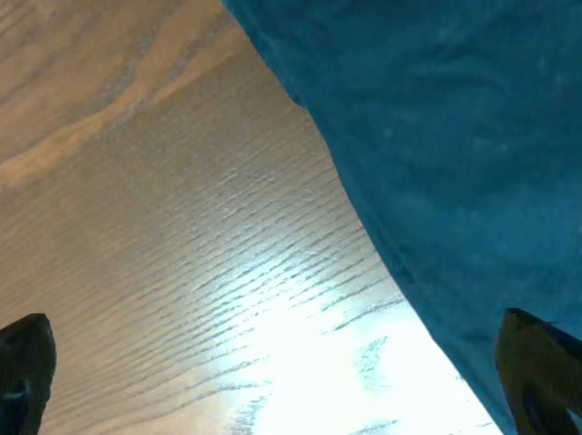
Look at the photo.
left/right + up/down from the gripper's centerline to the navy cloth at (494, 62)
[cm] Round it. Reply in plain English.
Just 11 centimetres right and 3 centimetres up.
How much farther forward along the gripper's axis is the navy cloth at (494, 62) than the fingertips, in cm? Round it. Reply in plain English.
Close to 15 centimetres.
